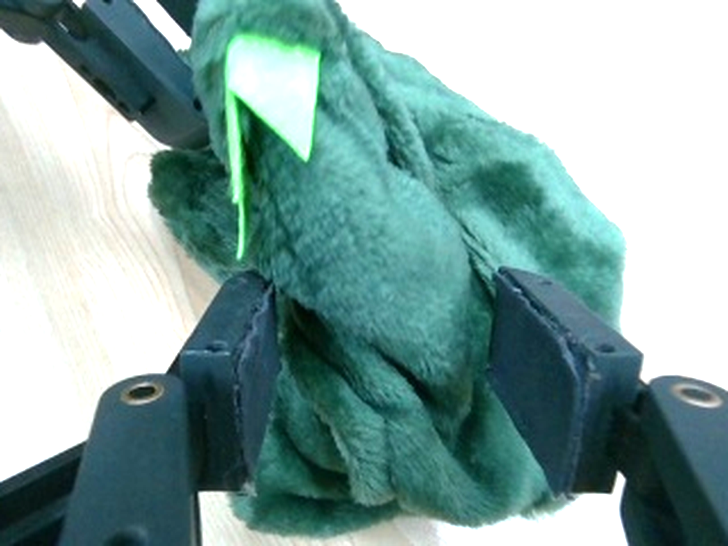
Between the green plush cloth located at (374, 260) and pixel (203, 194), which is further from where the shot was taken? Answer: Pixel (203, 194).
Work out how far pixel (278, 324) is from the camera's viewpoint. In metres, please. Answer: 0.094 meters.
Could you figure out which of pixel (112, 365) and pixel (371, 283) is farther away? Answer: Pixel (112, 365).
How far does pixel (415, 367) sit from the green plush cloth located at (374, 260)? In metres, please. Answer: 0.024 meters.
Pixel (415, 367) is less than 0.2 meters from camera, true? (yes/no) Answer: Yes.
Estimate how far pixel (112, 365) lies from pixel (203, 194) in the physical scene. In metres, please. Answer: 0.065 meters.
